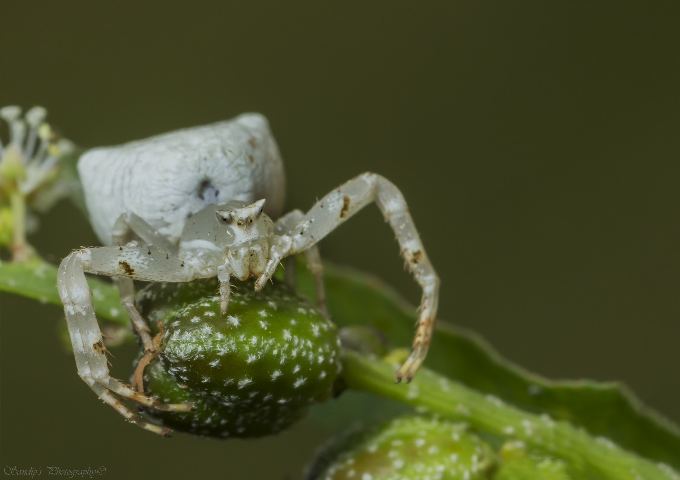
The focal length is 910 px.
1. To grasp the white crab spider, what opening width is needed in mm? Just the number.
12
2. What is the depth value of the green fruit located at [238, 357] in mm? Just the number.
29
